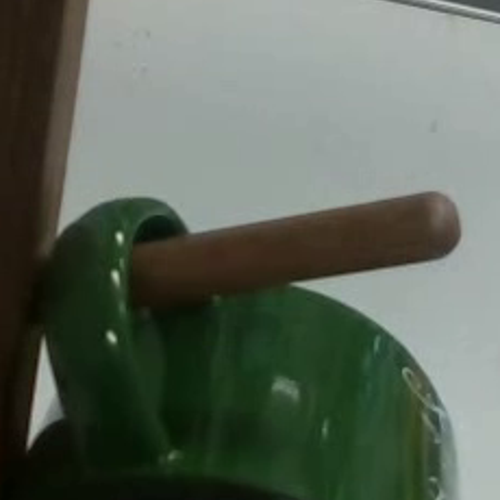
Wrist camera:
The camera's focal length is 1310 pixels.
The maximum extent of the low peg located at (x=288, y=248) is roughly 48mm.
